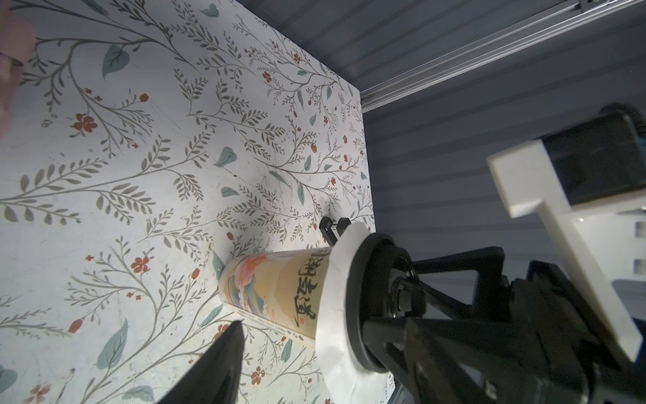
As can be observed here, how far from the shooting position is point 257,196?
0.298 metres

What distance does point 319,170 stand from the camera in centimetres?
40.7

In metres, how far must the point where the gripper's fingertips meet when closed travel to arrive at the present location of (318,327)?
0.039

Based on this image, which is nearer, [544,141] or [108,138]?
[544,141]

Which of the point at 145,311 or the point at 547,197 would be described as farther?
the point at 145,311

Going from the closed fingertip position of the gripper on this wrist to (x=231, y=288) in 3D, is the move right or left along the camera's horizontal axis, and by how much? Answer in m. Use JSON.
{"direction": "left", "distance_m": 0.090}

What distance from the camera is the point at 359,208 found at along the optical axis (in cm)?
50.7

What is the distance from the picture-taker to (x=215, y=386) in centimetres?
7.0

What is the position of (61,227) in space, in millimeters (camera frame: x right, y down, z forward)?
(-187, 17, 162)

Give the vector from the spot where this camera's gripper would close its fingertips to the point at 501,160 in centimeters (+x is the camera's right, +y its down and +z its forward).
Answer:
(8.9, -7.0, 1.7)

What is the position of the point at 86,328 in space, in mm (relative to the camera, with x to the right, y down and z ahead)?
(-173, 87, 167)

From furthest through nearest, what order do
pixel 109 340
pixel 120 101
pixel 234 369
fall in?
1. pixel 120 101
2. pixel 109 340
3. pixel 234 369

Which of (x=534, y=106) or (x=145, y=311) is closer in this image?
(x=145, y=311)

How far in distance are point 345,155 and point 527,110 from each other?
355mm

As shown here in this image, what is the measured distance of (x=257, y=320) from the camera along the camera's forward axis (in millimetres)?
204

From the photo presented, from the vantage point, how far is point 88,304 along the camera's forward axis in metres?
0.169

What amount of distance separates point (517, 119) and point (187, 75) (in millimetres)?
563

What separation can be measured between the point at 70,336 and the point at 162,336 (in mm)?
59

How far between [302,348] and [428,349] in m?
0.303

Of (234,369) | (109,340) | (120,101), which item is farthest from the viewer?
(120,101)

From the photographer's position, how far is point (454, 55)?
1.562 ft

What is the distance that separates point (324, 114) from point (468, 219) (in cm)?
37.5

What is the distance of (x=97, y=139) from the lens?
0.596 ft

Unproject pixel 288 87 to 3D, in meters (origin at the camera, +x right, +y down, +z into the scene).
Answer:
(-0.054, -0.174, 0.367)

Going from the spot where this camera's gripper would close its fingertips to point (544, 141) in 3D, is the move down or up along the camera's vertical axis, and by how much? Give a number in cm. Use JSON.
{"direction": "up", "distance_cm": 7.6}

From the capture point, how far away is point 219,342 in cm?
8.0

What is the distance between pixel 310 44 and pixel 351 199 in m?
0.286
